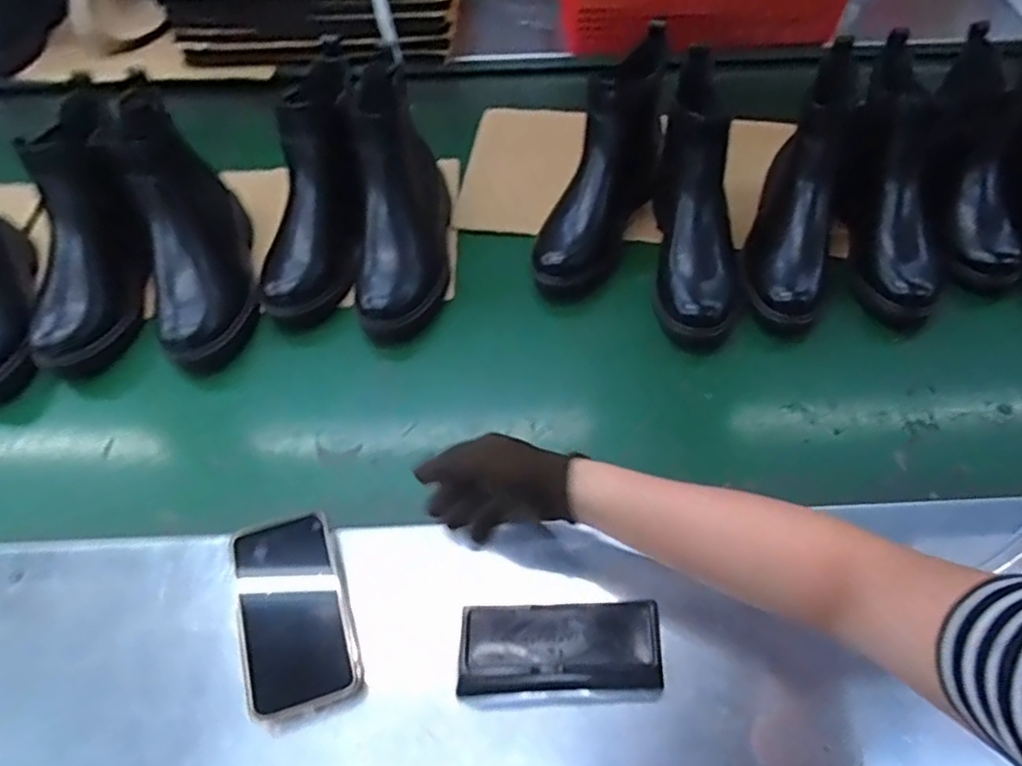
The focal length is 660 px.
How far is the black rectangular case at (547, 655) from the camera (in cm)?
50.1
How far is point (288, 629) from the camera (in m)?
0.516
